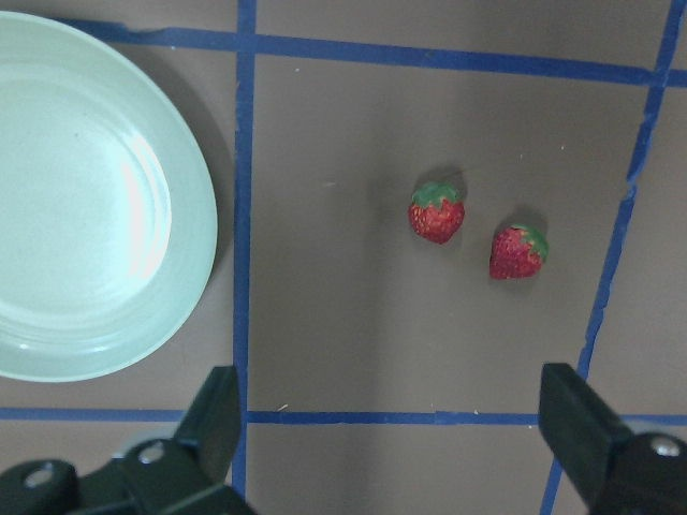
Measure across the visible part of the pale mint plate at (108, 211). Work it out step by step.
Physical span: about 18.0 cm
Opposite edges: (108, 47), (108, 372)
Apparent span = 372 - 47 = 325 px
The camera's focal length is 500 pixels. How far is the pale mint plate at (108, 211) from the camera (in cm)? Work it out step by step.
Depth = focal length * physical span / apparent span = 500 * 18.0 / 325 = 27.7 cm
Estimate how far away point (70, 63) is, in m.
0.252
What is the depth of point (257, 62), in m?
0.272
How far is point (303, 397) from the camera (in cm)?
34.5
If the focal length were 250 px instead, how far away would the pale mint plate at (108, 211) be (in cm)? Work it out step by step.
Depth = focal length * physical span / apparent span = 250 * 18.0 / 325 = 13.8 cm
